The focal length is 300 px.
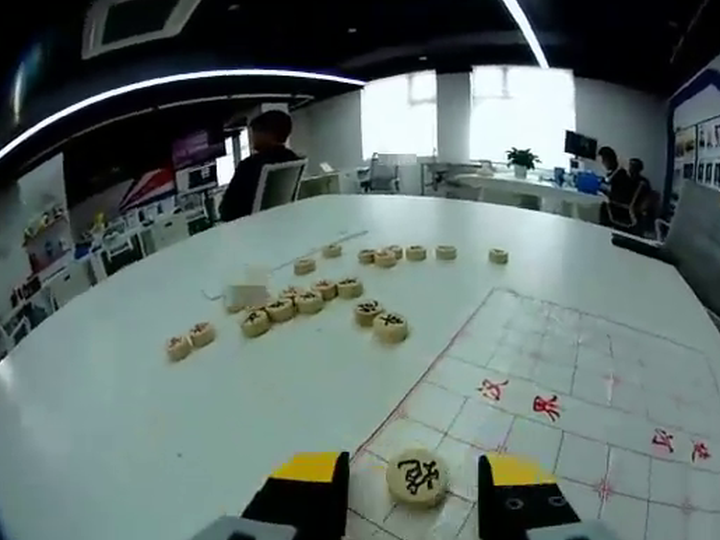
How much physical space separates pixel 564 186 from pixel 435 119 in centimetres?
337.7

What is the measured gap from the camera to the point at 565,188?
67.63 inches

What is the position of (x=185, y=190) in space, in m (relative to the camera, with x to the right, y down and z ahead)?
(-1.895, -0.919, 2.718)

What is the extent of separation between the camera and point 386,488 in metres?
0.105

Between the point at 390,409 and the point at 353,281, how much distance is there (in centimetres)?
16.2

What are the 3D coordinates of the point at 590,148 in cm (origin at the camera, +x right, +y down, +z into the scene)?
(309.2, -191.3, 298.5)

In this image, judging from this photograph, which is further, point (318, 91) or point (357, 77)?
point (318, 91)

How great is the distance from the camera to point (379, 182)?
4267 mm

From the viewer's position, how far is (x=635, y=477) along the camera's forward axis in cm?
6.9

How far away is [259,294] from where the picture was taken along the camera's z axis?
299mm

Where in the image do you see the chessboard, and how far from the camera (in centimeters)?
(593,407), 12.1 centimeters

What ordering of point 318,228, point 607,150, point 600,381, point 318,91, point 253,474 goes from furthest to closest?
1. point 318,91
2. point 607,150
3. point 318,228
4. point 600,381
5. point 253,474

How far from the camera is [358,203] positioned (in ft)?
2.820

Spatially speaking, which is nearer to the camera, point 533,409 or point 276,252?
point 533,409

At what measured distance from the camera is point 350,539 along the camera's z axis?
0.271 feet

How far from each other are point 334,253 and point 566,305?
29.8cm

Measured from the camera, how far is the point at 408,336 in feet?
0.713

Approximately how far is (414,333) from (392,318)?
21 millimetres

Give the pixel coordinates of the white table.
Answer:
(118,421)
